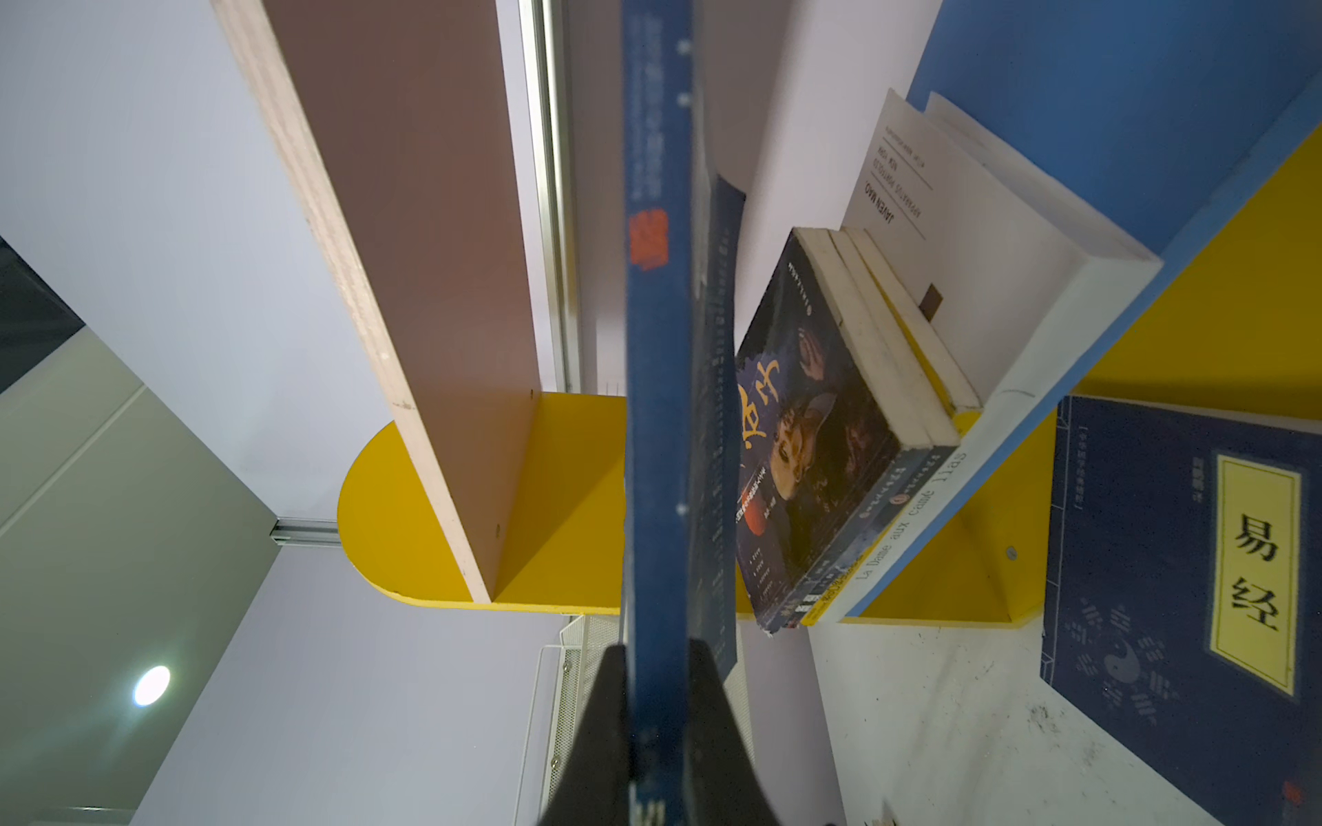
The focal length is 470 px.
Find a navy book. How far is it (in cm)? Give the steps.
Position in the image: (1181, 629)
Edges: (1181, 409), (1181, 791)
Size in the image = 791 - 409 = 382 px
Real size ≈ 18.5 cm
Distance from the camera = focal length · real size / size in the image = 470 · 18.5 / 382 = 22.8 cm
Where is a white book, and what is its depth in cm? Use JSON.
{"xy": [980, 230], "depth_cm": 18.8}
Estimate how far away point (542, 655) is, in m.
0.73
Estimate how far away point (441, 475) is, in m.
0.23
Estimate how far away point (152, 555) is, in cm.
153.4
